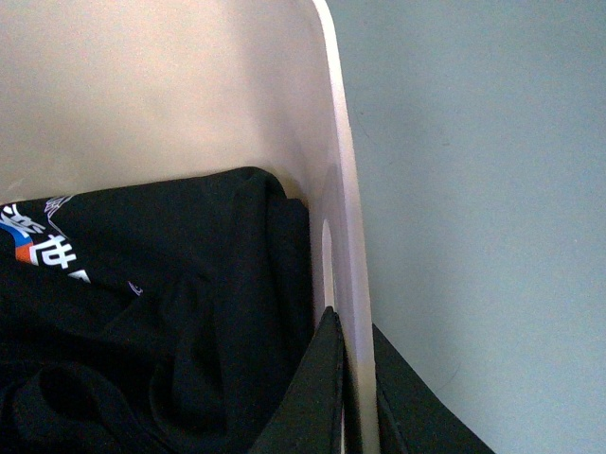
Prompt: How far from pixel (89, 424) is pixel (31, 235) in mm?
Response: 129

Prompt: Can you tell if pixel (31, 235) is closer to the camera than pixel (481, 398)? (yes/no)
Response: Yes.

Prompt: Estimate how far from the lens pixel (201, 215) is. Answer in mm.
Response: 229

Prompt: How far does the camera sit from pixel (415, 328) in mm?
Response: 302

